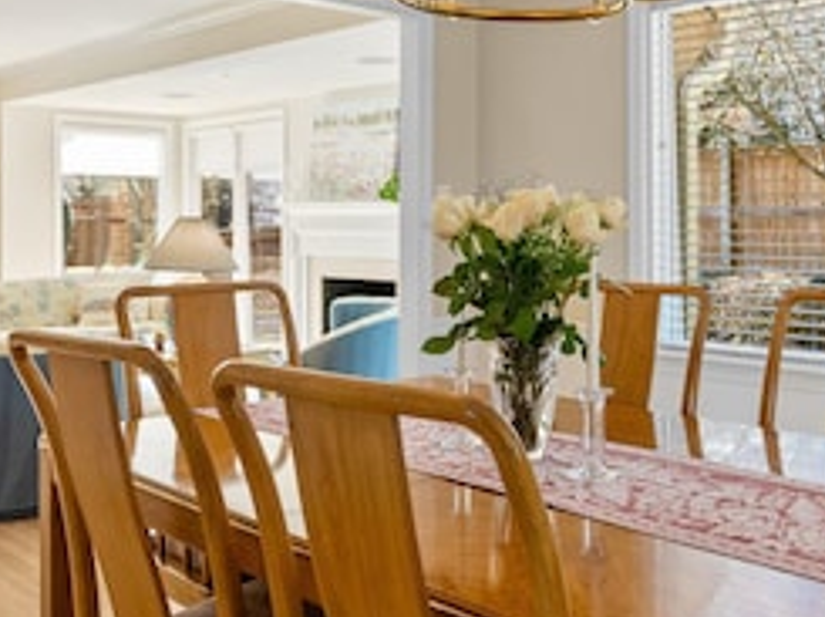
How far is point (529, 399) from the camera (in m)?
1.833
